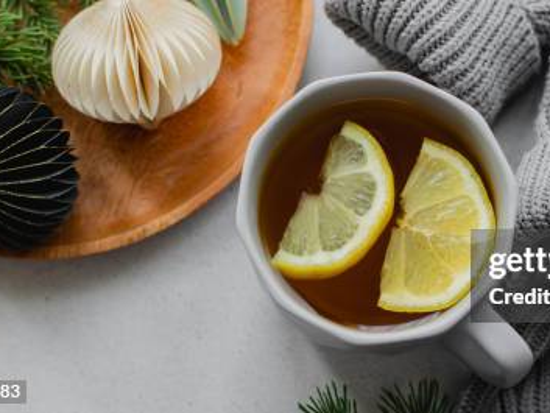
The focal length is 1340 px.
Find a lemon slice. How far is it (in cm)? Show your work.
Pixel: (435, 232)
Opposite edges: (413, 310), (457, 151)
Size in the image = sqrt((457 - 413)^2 + (310 - 151)^2) = 165 px
True size: about 5.3 cm
Depth = focal length * true size / size in the image = 1340 * 5.3 / 165 = 43.0 cm
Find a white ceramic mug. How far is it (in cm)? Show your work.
Pixel: (446, 324)
Opposite edges: (306, 88), (493, 384)
Size in the image = sqrt((493 - 306)^2 + (384 - 88)^2) = 350 px
True size: about 11.2 cm
Depth = focal length * true size / size in the image = 1340 * 11.2 / 350 = 42.9 cm
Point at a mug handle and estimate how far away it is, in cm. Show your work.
Pixel: (491, 348)
Opposite edges: (458, 324), (525, 374)
Size in the image = sqrt((525 - 458)^2 + (374 - 324)^2) = 84 px
True size: about 2.7 cm
Depth = focal length * true size / size in the image = 1340 * 2.7 / 84 = 43.1 cm
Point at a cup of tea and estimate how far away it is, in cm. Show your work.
Pixel: (380, 218)
Opposite edges: (299, 94), (493, 384)
Size in the image = sqrt((493 - 299)^2 + (384 - 94)^2) = 349 px
True size: about 11.4 cm
Depth = focal length * true size / size in the image = 1340 * 11.4 / 349 = 43.8 cm
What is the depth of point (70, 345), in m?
0.50
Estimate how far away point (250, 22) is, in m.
0.51
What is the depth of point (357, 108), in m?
0.45
